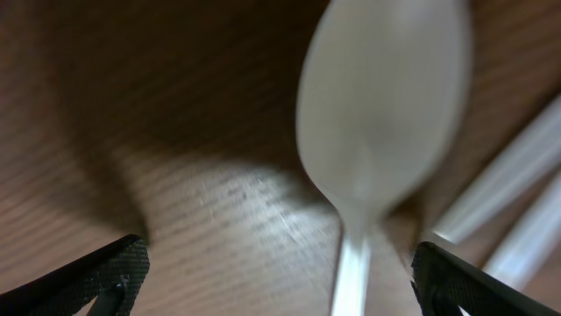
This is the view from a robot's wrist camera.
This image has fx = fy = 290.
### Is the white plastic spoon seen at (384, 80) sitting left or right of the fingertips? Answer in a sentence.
I'd say right.

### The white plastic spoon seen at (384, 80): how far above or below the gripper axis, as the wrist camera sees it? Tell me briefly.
0.059 m up.

